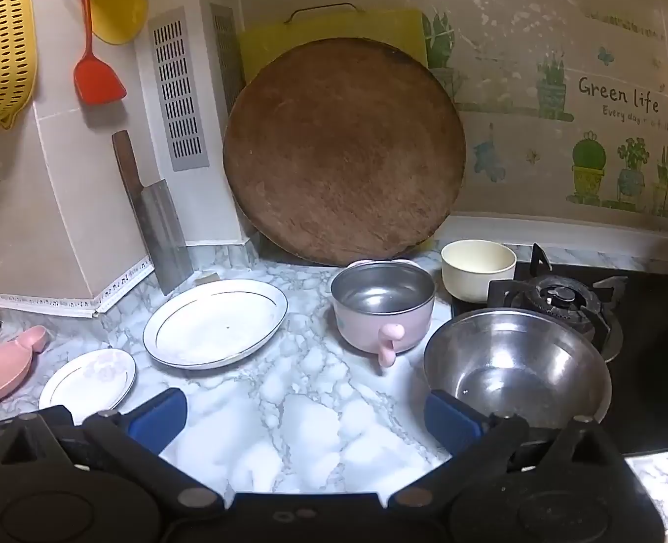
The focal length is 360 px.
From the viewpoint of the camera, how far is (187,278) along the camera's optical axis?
2.227 ft

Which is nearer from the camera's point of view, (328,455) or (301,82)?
(328,455)

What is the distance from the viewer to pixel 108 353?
0.453 m

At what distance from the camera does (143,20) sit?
479 mm

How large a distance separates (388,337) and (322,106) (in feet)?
1.176

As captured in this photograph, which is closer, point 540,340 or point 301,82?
point 540,340

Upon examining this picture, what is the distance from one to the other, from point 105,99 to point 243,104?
0.219 metres

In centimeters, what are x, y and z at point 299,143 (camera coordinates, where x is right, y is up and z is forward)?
(-5.2, 20.0, 54.9)

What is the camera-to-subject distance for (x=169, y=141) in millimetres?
595

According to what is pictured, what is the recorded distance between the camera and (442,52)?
1.840 ft

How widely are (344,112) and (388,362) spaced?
365 mm

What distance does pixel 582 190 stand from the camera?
0.607m

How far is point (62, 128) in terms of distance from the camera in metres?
0.393

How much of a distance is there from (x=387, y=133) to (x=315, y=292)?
0.275 metres

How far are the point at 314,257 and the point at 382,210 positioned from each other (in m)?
0.147

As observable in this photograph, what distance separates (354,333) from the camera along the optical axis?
1.362 feet

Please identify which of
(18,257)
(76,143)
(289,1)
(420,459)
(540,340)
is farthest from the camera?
(289,1)

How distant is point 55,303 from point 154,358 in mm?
275

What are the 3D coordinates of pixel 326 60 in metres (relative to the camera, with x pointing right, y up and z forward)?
(-0.005, 0.311, 0.477)

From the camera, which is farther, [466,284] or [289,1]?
[289,1]

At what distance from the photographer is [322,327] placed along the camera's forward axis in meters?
0.499

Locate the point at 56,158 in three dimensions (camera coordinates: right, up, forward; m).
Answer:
(-0.384, 0.171, 0.392)

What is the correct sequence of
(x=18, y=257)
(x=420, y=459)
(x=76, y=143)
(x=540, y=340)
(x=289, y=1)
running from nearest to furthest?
1. (x=420, y=459)
2. (x=540, y=340)
3. (x=76, y=143)
4. (x=18, y=257)
5. (x=289, y=1)
